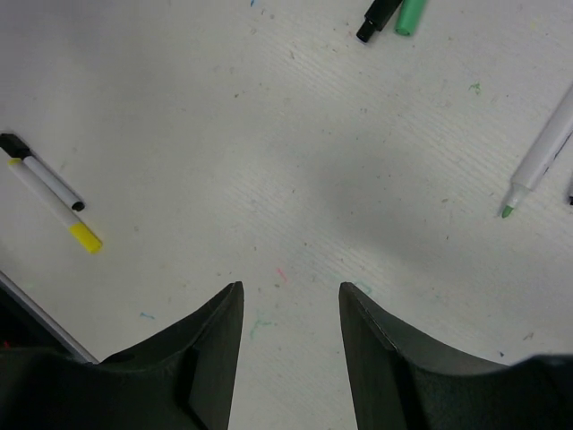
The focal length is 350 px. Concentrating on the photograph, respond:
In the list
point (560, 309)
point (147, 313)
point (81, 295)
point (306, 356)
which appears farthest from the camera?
point (81, 295)

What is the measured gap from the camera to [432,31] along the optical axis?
0.691ft

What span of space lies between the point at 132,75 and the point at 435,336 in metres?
0.301

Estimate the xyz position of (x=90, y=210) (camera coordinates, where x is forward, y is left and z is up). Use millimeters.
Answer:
(316, 183, 9)

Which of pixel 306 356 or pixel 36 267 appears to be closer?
pixel 306 356

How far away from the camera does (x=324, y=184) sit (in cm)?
24.6

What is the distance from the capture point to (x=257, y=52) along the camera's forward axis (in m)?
0.246

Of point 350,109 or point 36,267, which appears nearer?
point 350,109

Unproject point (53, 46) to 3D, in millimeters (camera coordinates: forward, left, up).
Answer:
(300, 207, 150)

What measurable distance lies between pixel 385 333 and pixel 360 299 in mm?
28

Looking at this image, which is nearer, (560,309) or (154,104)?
(560,309)

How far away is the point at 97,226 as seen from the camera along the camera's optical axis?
1.038 feet

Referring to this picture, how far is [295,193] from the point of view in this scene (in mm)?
254

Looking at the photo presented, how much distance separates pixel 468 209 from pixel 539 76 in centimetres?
8.4

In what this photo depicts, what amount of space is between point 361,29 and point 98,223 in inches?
10.58

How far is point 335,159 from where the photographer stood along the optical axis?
24.1 cm

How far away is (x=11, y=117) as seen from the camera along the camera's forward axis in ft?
1.075

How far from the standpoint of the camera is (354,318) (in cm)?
11.0

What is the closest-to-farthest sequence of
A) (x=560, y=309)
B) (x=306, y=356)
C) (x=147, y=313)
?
(x=560, y=309) → (x=306, y=356) → (x=147, y=313)

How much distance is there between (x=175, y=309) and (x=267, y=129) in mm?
173

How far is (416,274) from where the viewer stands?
0.777 ft

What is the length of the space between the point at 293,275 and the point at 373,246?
0.064 m

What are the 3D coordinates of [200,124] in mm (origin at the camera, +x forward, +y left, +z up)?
(268, 71, 73)
